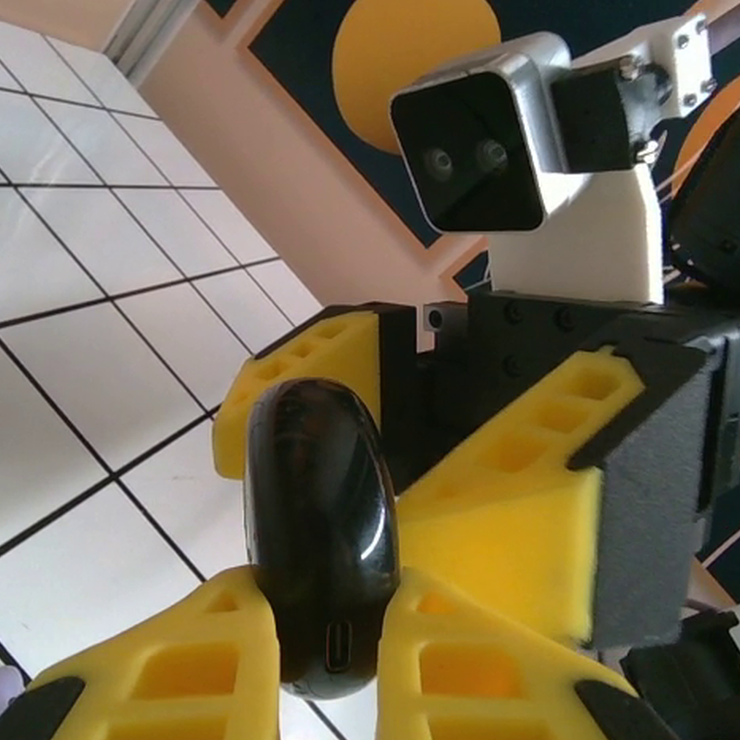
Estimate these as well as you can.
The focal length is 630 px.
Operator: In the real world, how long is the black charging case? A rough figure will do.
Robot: approx. 2 inches
